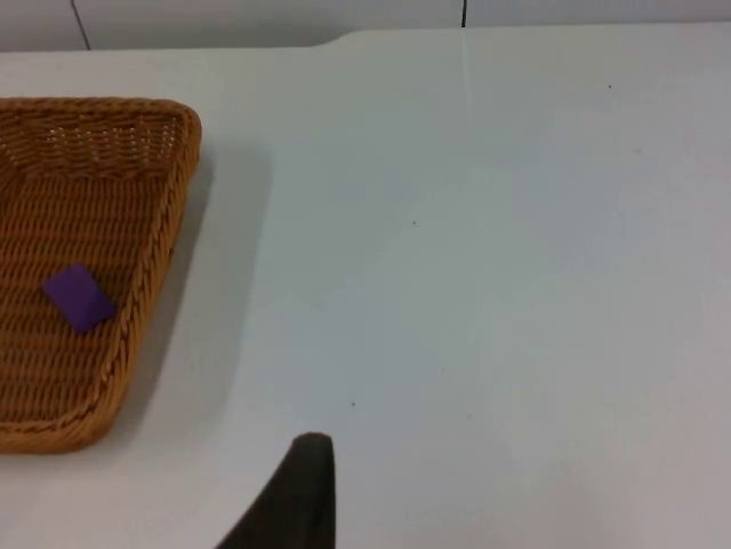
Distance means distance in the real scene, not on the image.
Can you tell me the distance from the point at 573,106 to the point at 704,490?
1.216 feet

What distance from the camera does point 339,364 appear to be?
0.466 m

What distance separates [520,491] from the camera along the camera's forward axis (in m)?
0.405

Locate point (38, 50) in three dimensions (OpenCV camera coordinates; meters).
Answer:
(-0.358, -0.267, 0.771)

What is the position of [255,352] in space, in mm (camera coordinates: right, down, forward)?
(-74, 40, 475)

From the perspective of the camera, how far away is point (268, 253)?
0.535 meters

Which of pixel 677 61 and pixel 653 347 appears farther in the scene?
pixel 677 61

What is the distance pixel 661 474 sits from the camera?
0.409m

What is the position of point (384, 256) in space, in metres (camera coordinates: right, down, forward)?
(0.015, -0.029, 0.529)

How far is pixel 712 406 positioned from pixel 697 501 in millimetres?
67

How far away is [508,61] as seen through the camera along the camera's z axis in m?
0.693

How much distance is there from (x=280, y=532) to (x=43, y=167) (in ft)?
1.901

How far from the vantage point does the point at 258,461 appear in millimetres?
423

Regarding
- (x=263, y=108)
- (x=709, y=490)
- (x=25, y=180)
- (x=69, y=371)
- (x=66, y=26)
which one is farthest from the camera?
(x=66, y=26)

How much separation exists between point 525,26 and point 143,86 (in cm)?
39.5

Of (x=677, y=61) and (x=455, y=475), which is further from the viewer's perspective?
(x=677, y=61)

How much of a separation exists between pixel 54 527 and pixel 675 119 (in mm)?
581

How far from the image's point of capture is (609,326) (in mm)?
479

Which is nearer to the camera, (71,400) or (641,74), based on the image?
(71,400)

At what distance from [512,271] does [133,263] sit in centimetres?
28.1

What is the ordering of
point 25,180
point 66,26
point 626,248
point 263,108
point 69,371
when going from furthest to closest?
point 66,26 > point 263,108 > point 25,180 > point 626,248 > point 69,371

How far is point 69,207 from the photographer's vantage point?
566mm

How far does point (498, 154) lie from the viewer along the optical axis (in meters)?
0.601
